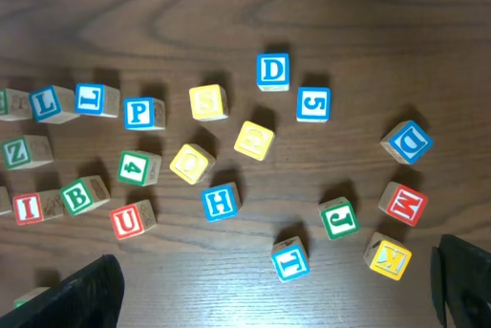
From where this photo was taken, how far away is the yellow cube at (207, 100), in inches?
11.8
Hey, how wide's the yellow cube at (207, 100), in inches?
1.4
